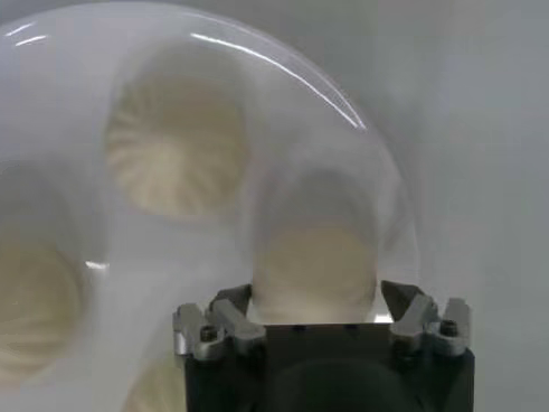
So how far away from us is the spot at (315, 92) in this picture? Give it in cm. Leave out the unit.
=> 23
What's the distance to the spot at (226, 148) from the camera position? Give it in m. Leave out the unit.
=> 0.23
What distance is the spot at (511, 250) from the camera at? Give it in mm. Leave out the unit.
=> 279
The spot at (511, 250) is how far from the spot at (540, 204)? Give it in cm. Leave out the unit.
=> 5
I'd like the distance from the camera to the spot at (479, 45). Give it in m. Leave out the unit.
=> 0.27
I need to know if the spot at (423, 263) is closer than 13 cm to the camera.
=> nope
